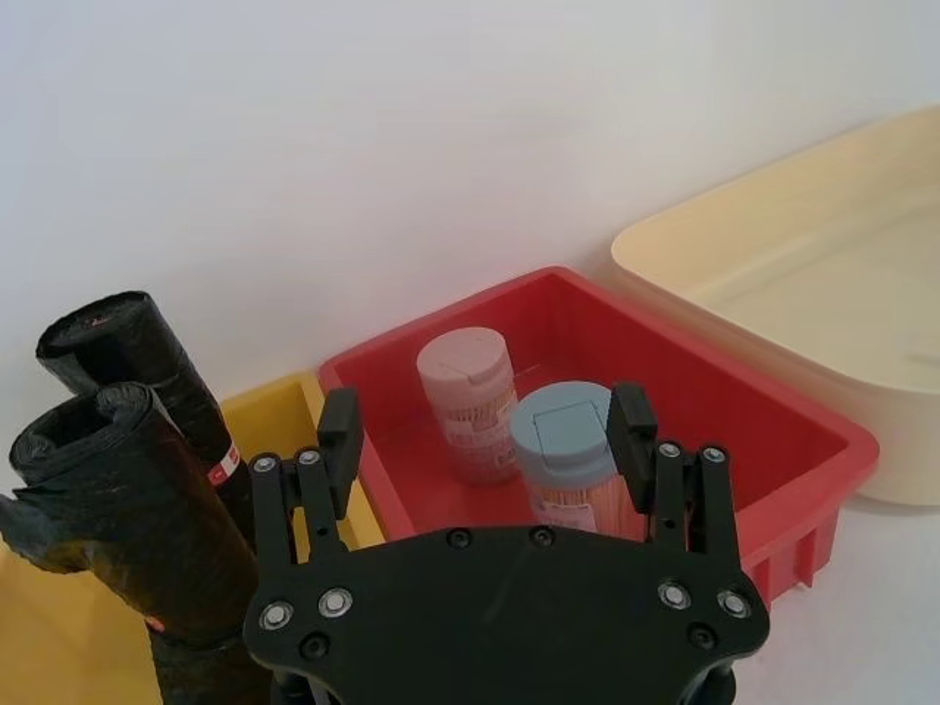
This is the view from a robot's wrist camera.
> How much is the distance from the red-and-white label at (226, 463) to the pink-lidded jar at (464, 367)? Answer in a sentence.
The pink-lidded jar at (464, 367) lies at a distance from the red-and-white label at (226, 463) of about 0.133m.
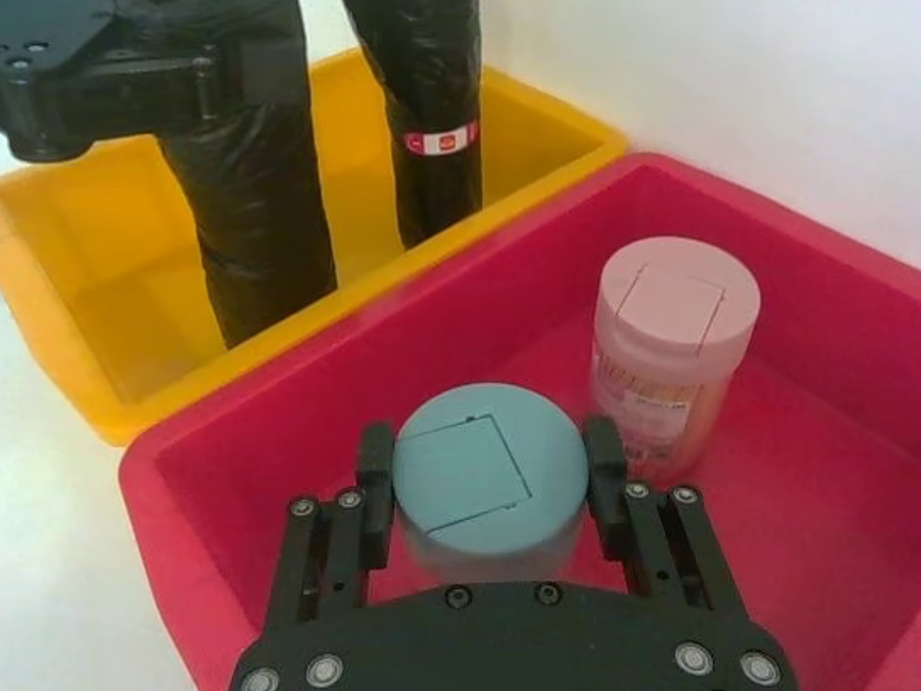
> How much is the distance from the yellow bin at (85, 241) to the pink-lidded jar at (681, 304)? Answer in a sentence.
The pink-lidded jar at (681, 304) lies at a distance from the yellow bin at (85, 241) of about 0.280m.
